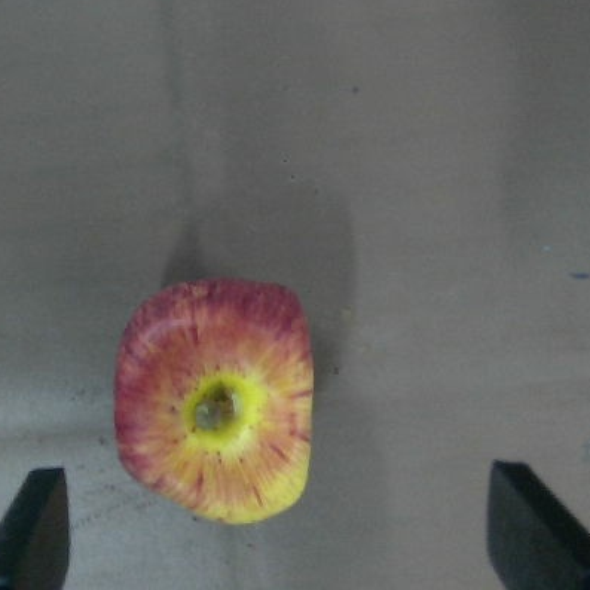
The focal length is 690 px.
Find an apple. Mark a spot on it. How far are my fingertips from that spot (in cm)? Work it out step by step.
Where the fingertips would meet: at (275, 486), depth ≈ 16.0 cm
Apple: at (214, 355), depth ≈ 18.1 cm
Forward = object depth − fingertip depth = 18.1 − 16.0 = 2.1 cm
Right of the fingertips ≈ -1.5 cm
Down from the fingertips ≈ -2.7 cm
Total distance = √(forward² + right² + down²) = √(2.1² + (-1.5)² + (-2.7)²) = 3.7 cm
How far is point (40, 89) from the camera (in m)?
0.238
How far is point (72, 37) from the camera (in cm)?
23.7
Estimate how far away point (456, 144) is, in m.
0.237
